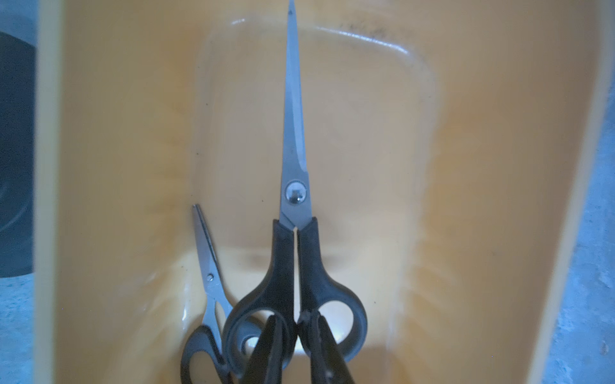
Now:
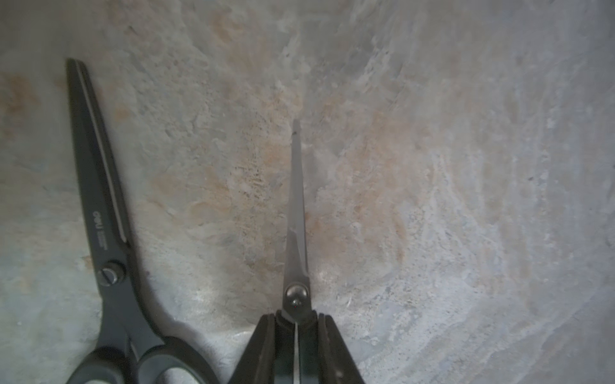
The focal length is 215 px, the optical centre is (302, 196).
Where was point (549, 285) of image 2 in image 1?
out of view
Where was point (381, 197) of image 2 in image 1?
out of view
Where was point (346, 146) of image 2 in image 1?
out of view
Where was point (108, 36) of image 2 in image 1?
out of view
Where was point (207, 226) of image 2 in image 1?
out of view
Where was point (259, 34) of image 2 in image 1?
out of view
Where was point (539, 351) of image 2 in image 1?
out of view
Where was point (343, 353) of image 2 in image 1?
on the gripper
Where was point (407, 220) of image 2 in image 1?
out of view
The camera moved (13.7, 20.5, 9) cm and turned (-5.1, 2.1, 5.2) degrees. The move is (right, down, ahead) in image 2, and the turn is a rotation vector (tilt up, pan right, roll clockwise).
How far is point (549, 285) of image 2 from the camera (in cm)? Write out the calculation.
Match in image 1: out of view, so can't triangulate
Depth ≈ 12.2 cm
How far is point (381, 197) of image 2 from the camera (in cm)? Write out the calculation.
Match in image 1: out of view, so can't triangulate
Depth ≈ 9.8 cm
